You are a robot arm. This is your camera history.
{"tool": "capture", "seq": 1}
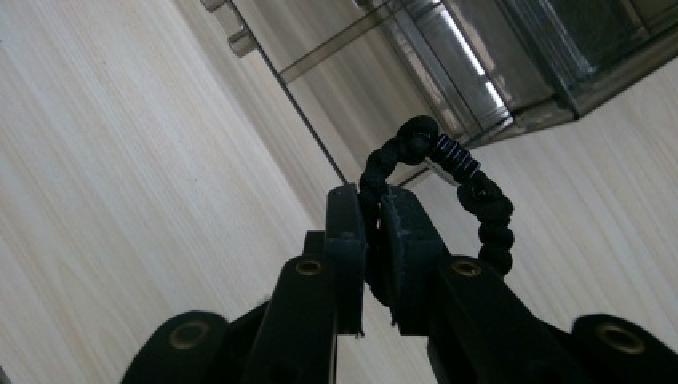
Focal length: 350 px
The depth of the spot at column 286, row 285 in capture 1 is 0.06m.
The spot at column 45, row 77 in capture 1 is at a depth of 0.21m.
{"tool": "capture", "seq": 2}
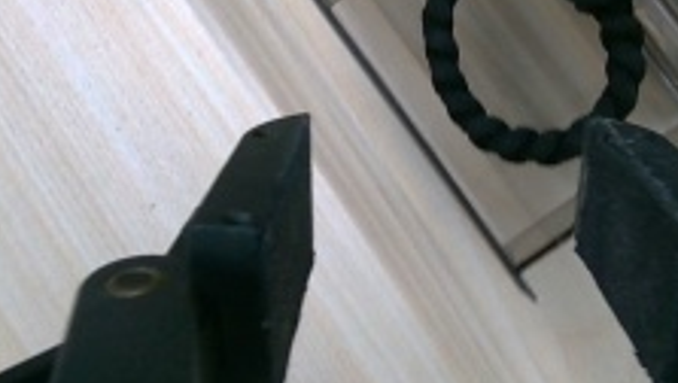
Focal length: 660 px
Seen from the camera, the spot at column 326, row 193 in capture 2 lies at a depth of 0.19m.
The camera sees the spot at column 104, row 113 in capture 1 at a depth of 0.21m.
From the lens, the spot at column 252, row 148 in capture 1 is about 0.21m away.
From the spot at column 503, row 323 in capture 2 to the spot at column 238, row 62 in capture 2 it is 0.11m.
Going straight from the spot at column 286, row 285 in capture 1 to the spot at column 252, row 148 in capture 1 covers 0.16m.
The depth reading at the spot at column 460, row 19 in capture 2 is 0.19m.
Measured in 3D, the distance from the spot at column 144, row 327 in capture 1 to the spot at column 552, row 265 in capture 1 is 0.26m.
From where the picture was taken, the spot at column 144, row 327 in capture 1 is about 0.21m away.
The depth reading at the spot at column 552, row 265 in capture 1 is 0.21m.
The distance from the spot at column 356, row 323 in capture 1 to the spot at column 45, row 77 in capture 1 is 0.25m.
